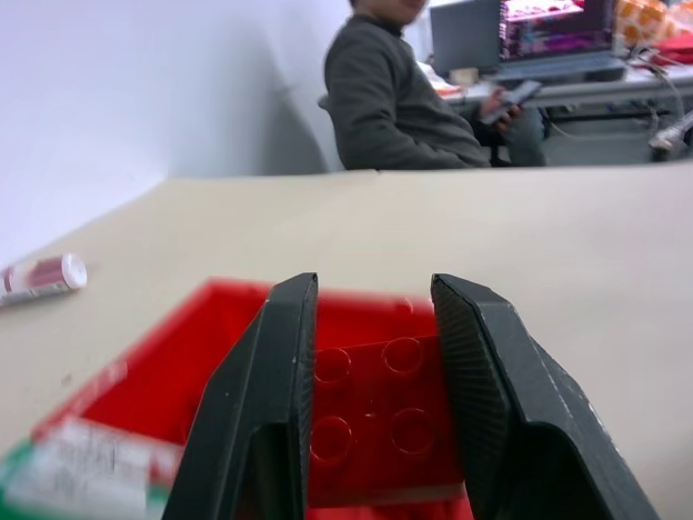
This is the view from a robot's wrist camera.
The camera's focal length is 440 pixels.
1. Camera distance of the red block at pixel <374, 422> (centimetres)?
8.1 cm
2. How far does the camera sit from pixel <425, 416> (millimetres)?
80 mm
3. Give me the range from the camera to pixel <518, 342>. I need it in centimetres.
6.5 cm
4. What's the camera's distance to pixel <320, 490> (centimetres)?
7.7 cm
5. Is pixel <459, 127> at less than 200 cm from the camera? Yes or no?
yes
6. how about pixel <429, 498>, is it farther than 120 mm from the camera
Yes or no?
no
